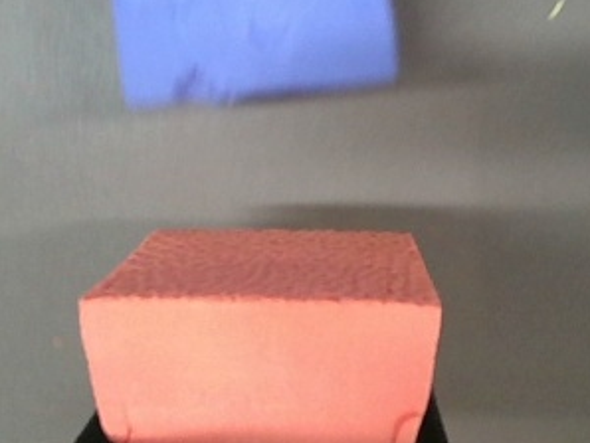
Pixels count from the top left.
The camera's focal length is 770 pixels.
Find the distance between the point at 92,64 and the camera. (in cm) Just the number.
22.9

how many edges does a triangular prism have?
a triangular prism has nine edges.

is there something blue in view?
yes, there's a blue object at the top of the photo.

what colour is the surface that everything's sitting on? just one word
grey

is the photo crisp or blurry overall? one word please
blurry

